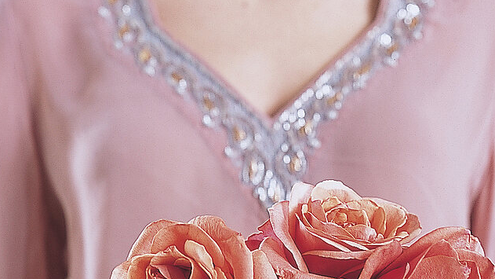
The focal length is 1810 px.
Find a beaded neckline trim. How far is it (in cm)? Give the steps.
Location: (314, 106)
Edge pixels: (145, 72), (420, 36)
Apparent size = sqrt((420 - 145)**2 + (72 - 36)**2) = 277 px
Actual size ~ 18.3 cm
Depth = focal length * actual size / apparent size = 1810 * 18.3 / 277 = 119.6 cm
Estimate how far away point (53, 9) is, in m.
1.245
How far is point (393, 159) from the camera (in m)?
1.172
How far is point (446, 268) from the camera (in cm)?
90.8
